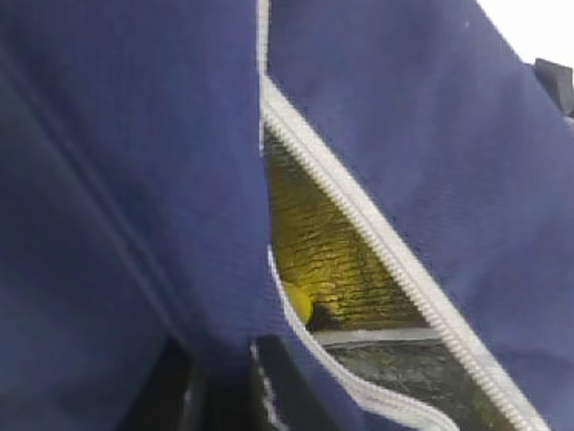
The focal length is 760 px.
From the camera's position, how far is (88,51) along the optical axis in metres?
0.089

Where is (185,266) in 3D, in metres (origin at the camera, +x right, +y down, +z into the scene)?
(-0.013, 0.006, 0.096)

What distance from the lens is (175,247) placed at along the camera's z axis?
3.75 inches

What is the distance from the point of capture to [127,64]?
0.091m

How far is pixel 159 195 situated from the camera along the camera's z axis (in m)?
0.094

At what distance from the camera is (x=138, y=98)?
0.301 ft

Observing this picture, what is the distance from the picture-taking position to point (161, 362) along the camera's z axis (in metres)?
0.107

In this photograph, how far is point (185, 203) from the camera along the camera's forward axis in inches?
3.77

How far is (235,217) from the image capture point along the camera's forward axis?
0.100 m

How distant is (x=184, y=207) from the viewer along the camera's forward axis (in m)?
0.096
